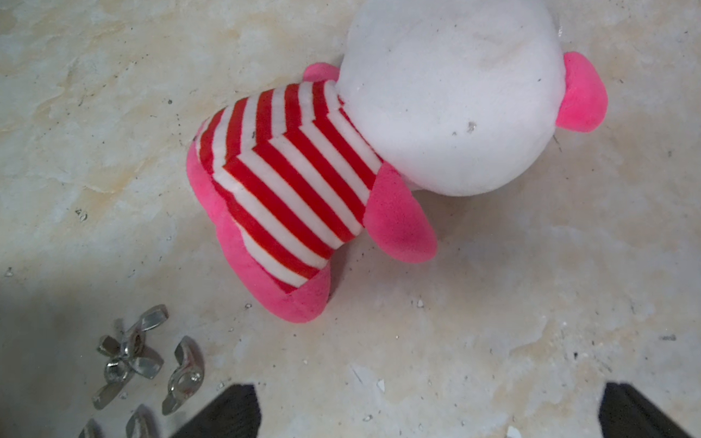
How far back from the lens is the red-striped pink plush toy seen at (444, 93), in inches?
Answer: roughly 6 inches
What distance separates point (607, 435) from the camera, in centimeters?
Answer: roughly 8 centimeters
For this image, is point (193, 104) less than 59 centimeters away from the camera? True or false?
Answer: true
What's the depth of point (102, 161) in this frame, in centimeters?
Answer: roughly 28 centimeters
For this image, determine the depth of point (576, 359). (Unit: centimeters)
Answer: roughly 17 centimeters
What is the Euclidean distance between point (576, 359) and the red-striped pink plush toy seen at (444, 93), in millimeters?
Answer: roughly 139 millimeters
